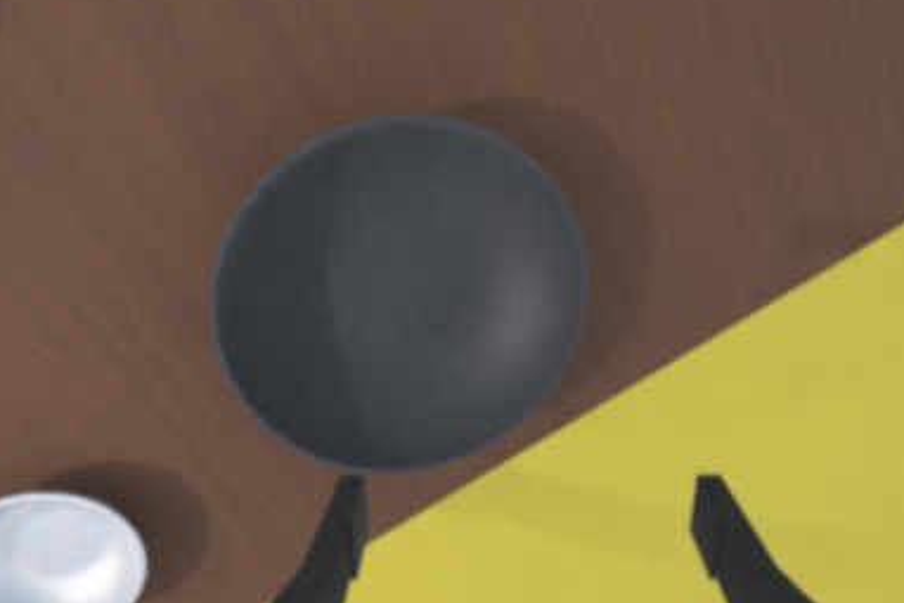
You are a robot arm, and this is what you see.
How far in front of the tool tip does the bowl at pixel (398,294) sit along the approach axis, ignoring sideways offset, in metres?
0.206 m

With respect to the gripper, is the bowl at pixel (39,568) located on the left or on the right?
left

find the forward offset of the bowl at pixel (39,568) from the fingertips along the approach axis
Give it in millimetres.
139 mm

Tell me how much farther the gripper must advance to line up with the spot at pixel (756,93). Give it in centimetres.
28.2 cm

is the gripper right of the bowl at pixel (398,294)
yep

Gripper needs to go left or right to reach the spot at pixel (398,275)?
left

